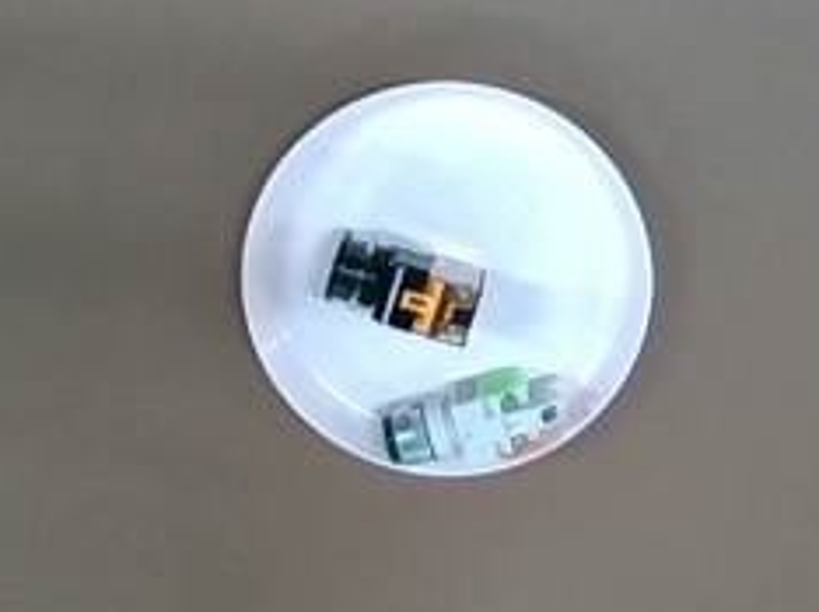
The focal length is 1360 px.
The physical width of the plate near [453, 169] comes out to 18.4 cm.
